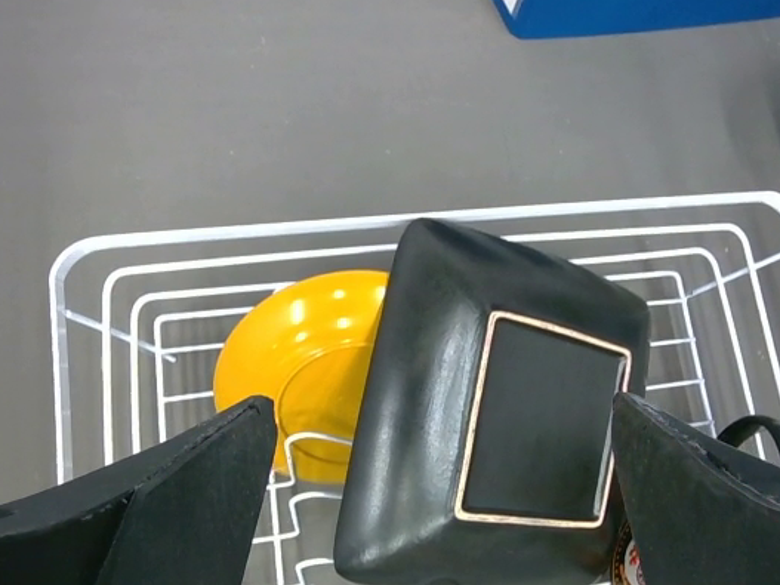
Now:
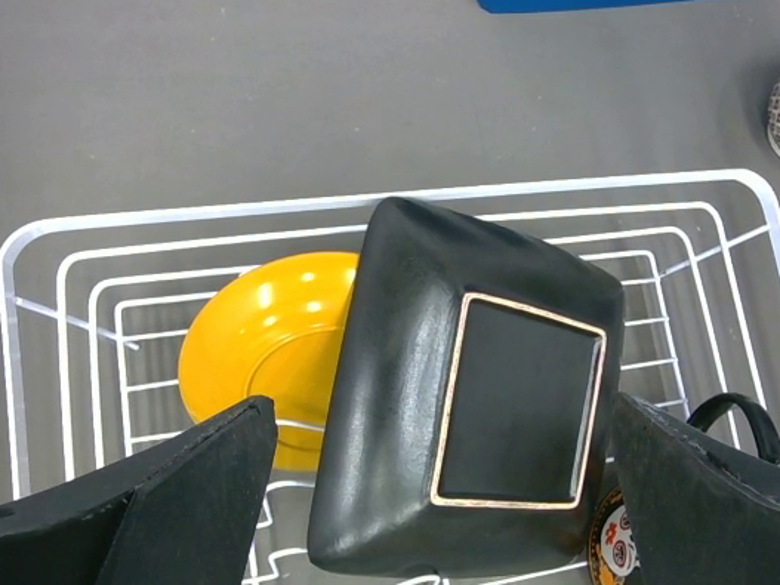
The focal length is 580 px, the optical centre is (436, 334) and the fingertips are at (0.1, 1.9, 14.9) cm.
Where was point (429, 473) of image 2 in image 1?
[454, 487]
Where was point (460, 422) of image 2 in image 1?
[485, 439]
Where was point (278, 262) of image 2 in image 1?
[311, 280]
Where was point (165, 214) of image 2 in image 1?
[204, 232]
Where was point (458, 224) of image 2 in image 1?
[485, 245]
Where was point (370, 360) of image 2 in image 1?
[398, 376]
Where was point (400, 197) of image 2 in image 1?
[430, 218]
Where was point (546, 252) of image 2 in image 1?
[572, 272]
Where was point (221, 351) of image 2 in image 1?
[254, 365]
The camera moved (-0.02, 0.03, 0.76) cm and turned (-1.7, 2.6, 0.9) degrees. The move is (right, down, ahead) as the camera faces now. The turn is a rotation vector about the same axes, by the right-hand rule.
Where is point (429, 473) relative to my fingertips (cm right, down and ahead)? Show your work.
Match in image 1: (454, 487)
Lens distortion: small
Corrected for the turn = (454, 487) rotated by (1.7, -2.6, -0.9) degrees = (430, 469)
Disparity in y = 469 - 473 = -4 px, too small to triangulate
Depth ~ 27.1 cm
Right of the camera = (x - centre x) * depth / focal length = (429 - 436) * 27.1 / 580 = -0.3 cm
Down from the camera = (y - centre y) * depth / focal length = (473 - 334) * 27.1 / 580 = 6.5 cm
From the fingertips = (right, down, depth) - fingertips = (-0.3, 6.5, 27.1) - (0.1, 1.9, 14.9) = (-0.4, 4.6, 12.2) cm
Between the fingers? no
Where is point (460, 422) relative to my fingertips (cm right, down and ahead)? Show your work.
Match in image 1: (485, 439)
Lens distortion: small
Corrected for the turn = (485, 439) rotated by (1.7, -2.6, -0.9) degrees = (460, 420)
Disparity in y = 420 - 422 = -2 px, too small to triangulate
Depth ~ 27.9 cm
Right of the camera = (x - centre x) * depth / focal length = (460 - 436) * 27.9 / 580 = 1.2 cm
Down from the camera = (y - centre y) * depth / focal length = (422 - 334) * 27.9 / 580 = 4.2 cm
From the fingertips = (right, down, depth) - fingertips = (1.2, 4.2, 27.9) - (0.1, 1.9, 14.9) = (1.1, 2.3, 13.0) cm
Between the fingers? no
